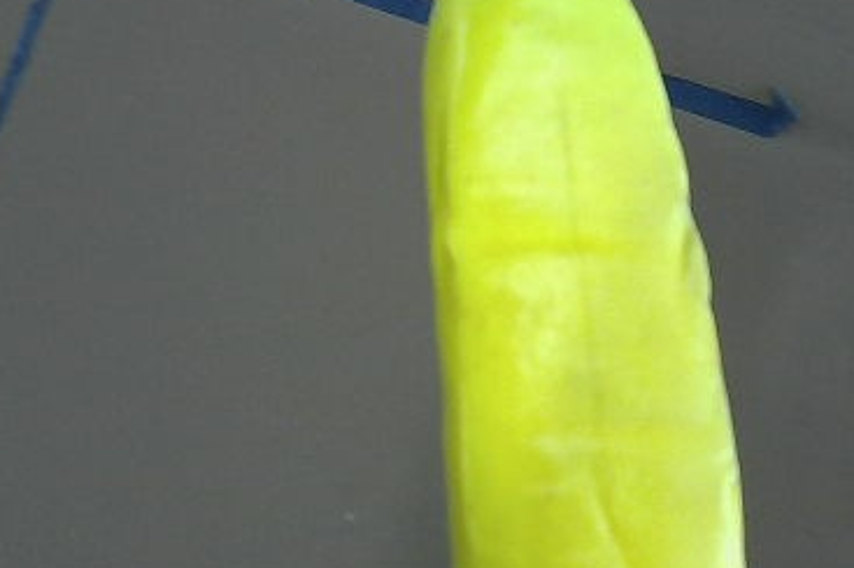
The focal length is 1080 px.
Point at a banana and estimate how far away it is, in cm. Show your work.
Pixel: (592, 471)
Edge pixels: (441, 358), (714, 329)
Size in pixels = sqrt((714 - 441)**2 + (358 - 329)**2) = 275 px
Physical size ~ 3.8 cm
Distance = focal length * physical size / size in pixels = 1080 * 3.8 / 275 = 14.9 cm
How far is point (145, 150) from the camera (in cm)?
43.0
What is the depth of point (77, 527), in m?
0.420
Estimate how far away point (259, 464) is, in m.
0.398
